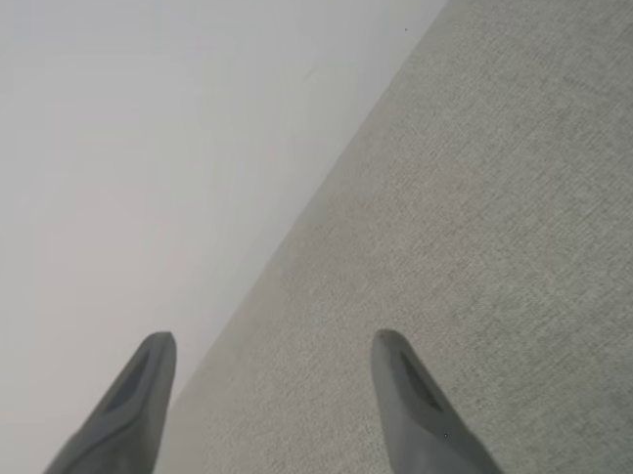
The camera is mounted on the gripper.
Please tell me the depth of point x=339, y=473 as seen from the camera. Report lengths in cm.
It's 23.2 cm away.
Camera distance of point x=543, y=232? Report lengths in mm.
It's about 189 mm away.
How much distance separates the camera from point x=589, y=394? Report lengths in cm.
Estimated at 15.2 cm.
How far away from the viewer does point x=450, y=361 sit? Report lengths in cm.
Looks like 20.2 cm.
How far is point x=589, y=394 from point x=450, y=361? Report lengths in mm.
It's about 57 mm.
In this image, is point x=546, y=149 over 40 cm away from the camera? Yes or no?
no
